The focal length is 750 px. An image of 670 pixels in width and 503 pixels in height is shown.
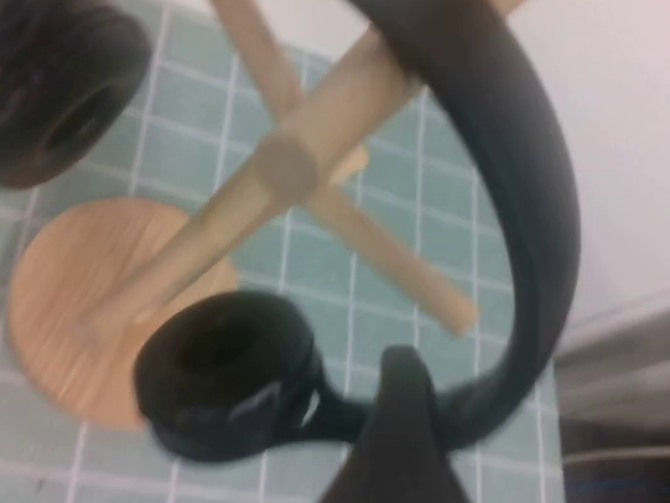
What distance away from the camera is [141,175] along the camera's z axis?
1.444 ft

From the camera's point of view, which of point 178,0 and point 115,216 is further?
point 178,0

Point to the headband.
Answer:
(524, 240)

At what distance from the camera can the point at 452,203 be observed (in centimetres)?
56.1

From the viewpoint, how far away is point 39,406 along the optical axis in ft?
1.20

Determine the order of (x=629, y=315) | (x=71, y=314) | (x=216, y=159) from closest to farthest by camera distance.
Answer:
(x=71, y=314) → (x=216, y=159) → (x=629, y=315)

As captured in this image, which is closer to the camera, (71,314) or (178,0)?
(71,314)

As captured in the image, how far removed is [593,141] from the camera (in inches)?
24.53

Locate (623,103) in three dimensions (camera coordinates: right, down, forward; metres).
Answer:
(0.218, -0.112, 0.578)

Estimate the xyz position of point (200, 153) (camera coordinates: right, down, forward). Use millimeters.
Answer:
(-84, -62, 466)

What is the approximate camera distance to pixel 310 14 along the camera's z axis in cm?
52.2

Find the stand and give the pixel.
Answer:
[118, 304]

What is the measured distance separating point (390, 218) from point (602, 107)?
0.20m

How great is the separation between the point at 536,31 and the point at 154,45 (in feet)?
0.86

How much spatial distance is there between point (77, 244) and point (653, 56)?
15.99 inches

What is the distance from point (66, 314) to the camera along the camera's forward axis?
0.37 metres

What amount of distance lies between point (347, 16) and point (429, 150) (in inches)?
4.60

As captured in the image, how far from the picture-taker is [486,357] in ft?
1.71

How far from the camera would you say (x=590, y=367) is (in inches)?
40.06
